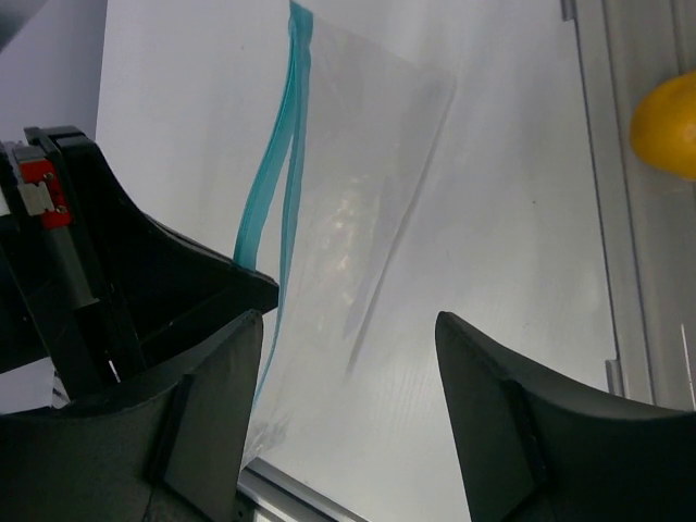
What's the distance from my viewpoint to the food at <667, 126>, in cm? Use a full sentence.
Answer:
The estimated depth of the food at <667, 126> from the camera is 23.1 cm.
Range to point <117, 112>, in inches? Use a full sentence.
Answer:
The z-distance from the camera to point <117, 112> is 21.4 in.
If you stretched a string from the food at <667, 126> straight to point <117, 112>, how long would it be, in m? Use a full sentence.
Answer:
Going straight from the food at <667, 126> to point <117, 112> covers 0.581 m.
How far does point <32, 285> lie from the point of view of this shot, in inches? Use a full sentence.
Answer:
The camera sees point <32, 285> at a depth of 5.0 in.
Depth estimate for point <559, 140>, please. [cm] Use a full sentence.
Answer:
From the lens, point <559, 140> is about 30.5 cm away.
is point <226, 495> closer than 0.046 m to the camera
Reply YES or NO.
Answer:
NO
